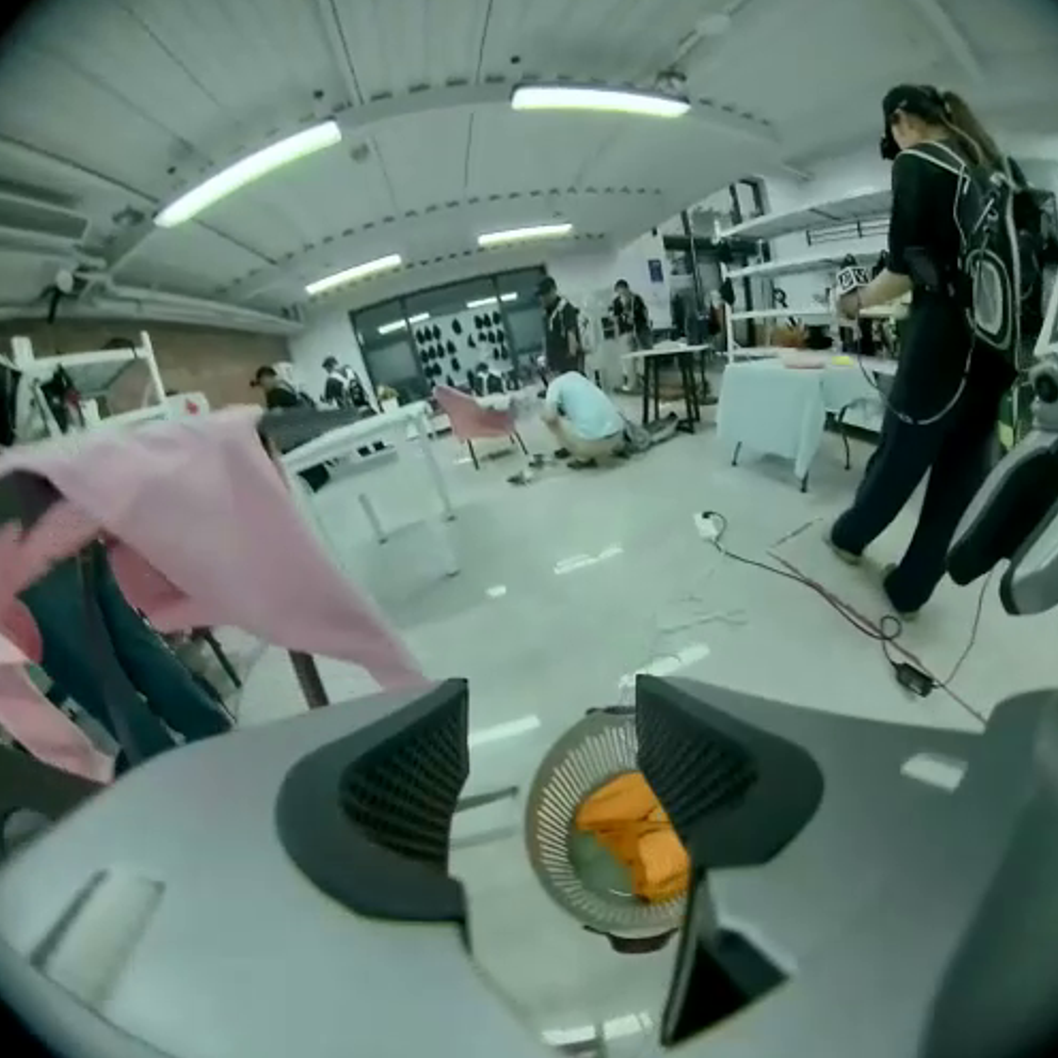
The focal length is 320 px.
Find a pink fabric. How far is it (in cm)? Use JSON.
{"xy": [470, 421], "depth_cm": 282.5}
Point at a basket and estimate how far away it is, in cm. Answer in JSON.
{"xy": [594, 751], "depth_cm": 54.5}
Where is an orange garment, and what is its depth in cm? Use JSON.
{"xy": [623, 813], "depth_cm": 52.4}
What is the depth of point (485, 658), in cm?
104.5
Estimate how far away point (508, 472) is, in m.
2.714
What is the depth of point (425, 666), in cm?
104.9
